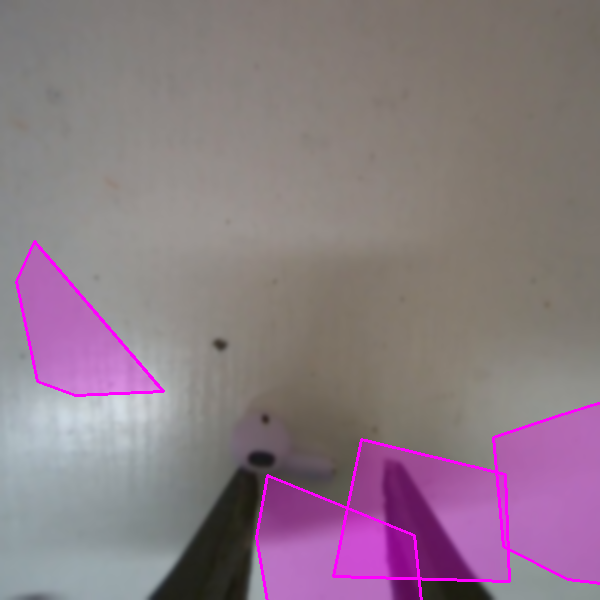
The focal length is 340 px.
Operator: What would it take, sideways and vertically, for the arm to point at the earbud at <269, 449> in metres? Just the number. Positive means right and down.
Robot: (-0.013, -0.007)
